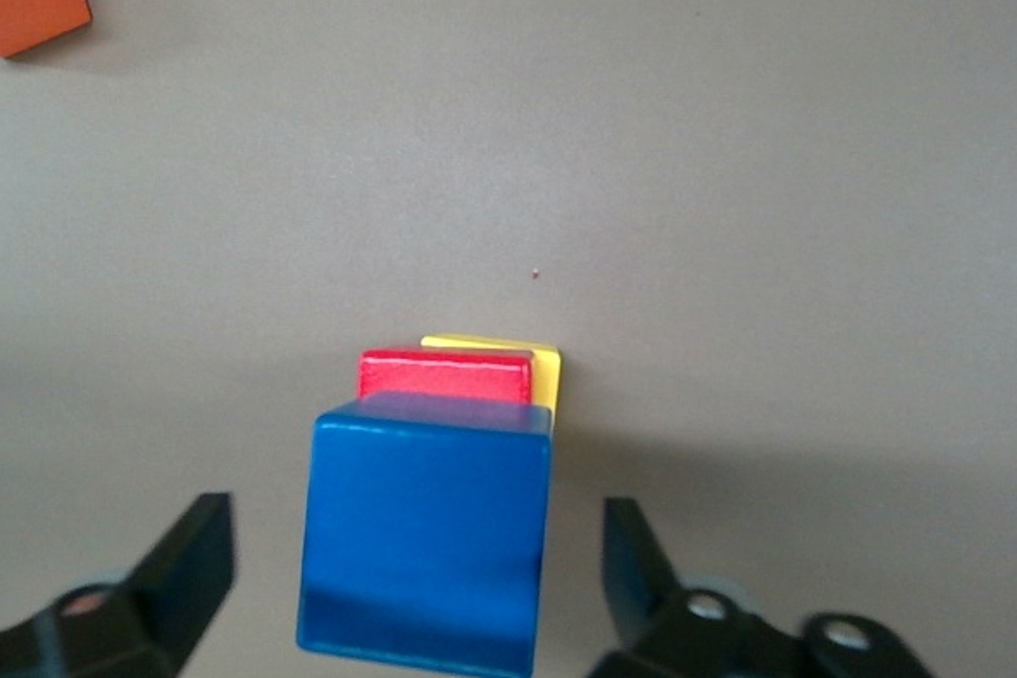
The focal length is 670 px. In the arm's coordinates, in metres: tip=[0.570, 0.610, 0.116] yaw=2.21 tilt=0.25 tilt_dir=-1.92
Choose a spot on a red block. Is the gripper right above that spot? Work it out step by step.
Red block: at (471, 375)
Spot straight below the gripper: (425, 518)
Error right in the image: about 0.009 m
Error up in the image: about 0.034 m
Image right, in the arm's axes = (cos(yaw), sin(yaw)) = (cos(2.21), sin(2.21)) = (-0.597, 0.803)
Image up, in the arm's axes = (-sin(yaw), cos(yaw)) = (-0.803, -0.597)
Move = error right * image right + error up * image up = 0.009 * (-0.597, 0.803) + 0.034 * (-0.803, -0.597) = (-0.033, -0.013) m
New position = tip + move = (0.570, 0.610) + (-0.033, -0.013) = (0.537, 0.597) m
Distance to move = sqrt((-0.033)^2 + (-0.013)^2) = 0.035 m
Lined up (within 0.02 m)? 0.035 >= 0.02, so no
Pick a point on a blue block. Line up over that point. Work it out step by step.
Blue block: at (428, 487)
Spot straight below the gripper: (425, 518)
Error right in the image: about 0.007 m
Error up in the image: about 0.014 m
Image right, in the arm's axes = (cos(yaw), sin(yaw)) = (cos(2.21), sin(2.21)) = (-0.597, 0.803)
Image up, in the arm's axes = (-sin(yaw), cos(yaw)) = (-0.803, -0.597)
Move = error right * image right + error up * image up = 0.007 * (-0.597, 0.803) + 0.014 * (-0.803, -0.597) = (-0.015, -0.003) m
New position = tip + move = (0.570, 0.610) + (-0.015, -0.003) = (0.555, 0.607) m
Distance to move = sqrt((-0.015)^2 + (-0.003)^2) = 0.015 m
Lined up to begin with (within 0.02 m)? 0.015 < 0.02, so yes
